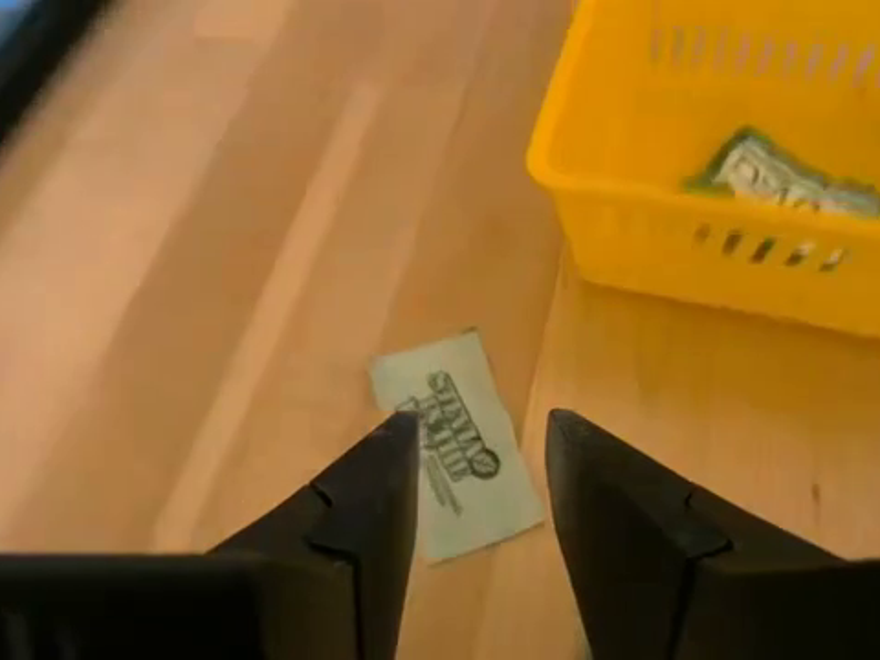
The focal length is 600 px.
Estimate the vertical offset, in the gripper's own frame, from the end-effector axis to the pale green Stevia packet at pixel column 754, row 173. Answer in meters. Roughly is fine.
Go 0.04 meters up.
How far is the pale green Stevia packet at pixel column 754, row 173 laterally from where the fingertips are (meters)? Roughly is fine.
Roughly 0.08 meters right.
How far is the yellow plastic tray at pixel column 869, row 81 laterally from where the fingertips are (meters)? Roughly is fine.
Roughly 0.13 meters right.
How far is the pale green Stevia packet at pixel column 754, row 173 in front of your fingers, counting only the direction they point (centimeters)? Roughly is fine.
Close to 8 centimeters.
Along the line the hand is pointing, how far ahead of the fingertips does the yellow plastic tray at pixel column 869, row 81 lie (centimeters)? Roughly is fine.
About 10 centimeters, forward only.
